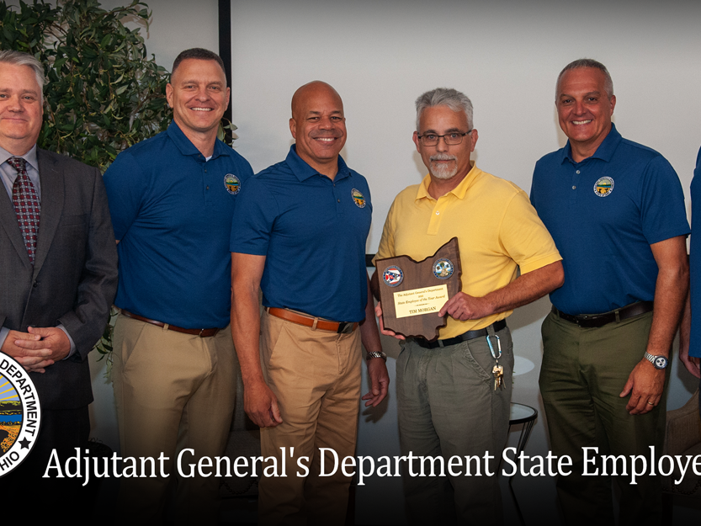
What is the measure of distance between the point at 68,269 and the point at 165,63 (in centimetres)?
196

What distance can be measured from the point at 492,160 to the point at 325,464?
1.95 meters

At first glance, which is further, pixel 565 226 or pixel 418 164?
pixel 418 164

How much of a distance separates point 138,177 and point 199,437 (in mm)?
1062

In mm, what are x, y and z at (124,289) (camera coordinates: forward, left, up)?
(2532, 881, -106)

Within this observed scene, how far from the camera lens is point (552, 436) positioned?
101 inches

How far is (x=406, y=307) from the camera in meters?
2.34

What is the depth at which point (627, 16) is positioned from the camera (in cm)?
346

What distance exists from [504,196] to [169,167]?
1.30 m

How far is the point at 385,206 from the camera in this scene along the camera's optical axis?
369 cm

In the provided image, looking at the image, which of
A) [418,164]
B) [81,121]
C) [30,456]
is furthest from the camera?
[418,164]

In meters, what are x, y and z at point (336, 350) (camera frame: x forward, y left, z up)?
(2.50, 0.05, -0.34)

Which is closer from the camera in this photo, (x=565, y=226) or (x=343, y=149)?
(x=565, y=226)

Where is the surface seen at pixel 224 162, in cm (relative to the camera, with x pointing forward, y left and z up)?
(266, 52, 42)

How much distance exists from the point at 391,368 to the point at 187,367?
1.55 m

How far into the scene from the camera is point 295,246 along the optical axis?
2455mm

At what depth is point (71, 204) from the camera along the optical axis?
2.23m

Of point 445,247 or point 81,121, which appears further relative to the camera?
point 81,121

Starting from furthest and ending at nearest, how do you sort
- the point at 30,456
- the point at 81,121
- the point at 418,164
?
1. the point at 418,164
2. the point at 81,121
3. the point at 30,456

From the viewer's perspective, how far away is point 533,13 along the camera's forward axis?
3.51 meters

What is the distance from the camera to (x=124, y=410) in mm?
2522

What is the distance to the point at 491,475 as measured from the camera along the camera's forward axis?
2.28 meters

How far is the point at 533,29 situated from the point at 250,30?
160 cm
